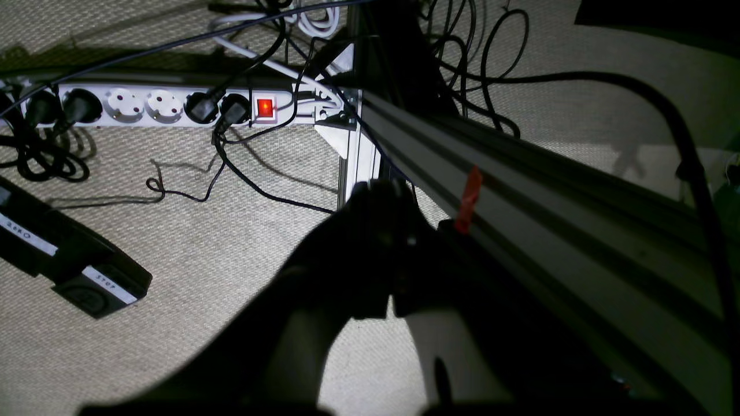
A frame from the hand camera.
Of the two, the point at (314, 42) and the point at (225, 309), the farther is the point at (225, 309).
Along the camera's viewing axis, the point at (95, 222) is 49.3 cm out.
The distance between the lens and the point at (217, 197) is 52.4 cm.
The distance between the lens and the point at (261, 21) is 37.7 cm.
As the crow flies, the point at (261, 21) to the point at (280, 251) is 38.1 cm.
